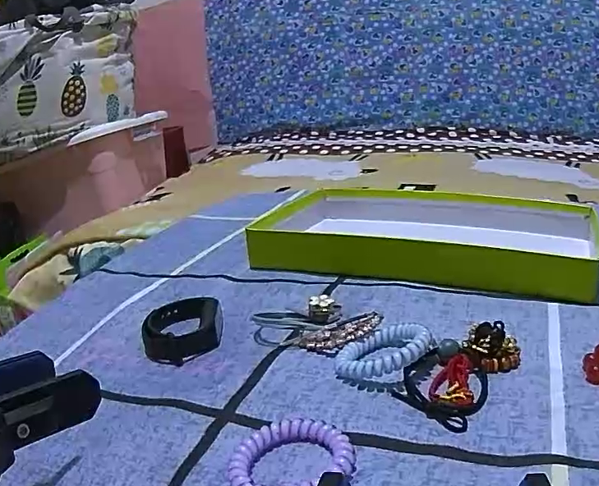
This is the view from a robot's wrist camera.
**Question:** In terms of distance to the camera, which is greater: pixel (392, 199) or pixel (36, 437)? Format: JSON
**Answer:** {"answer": "pixel (392, 199)"}

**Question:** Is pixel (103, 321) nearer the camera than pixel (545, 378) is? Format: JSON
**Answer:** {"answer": false}

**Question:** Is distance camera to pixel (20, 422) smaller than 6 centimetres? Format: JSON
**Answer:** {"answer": false}

